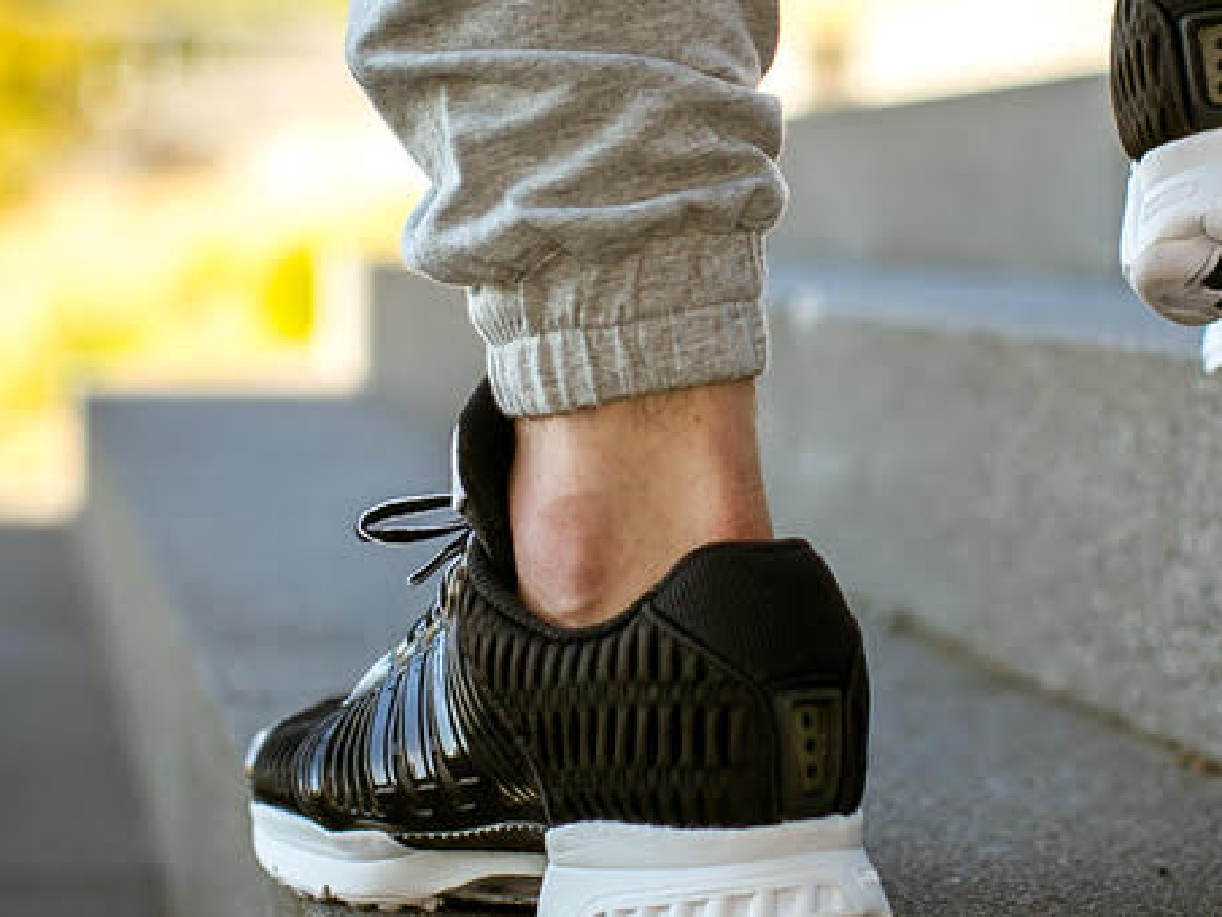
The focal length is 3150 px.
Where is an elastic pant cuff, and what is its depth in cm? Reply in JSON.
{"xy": [627, 327], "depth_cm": 86.8}
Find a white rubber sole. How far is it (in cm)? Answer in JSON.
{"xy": [619, 885], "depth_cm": 90.0}
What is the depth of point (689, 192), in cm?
85.6
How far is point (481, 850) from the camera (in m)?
0.94
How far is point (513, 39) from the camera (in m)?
0.85
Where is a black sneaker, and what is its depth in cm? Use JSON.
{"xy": [592, 751], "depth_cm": 89.8}
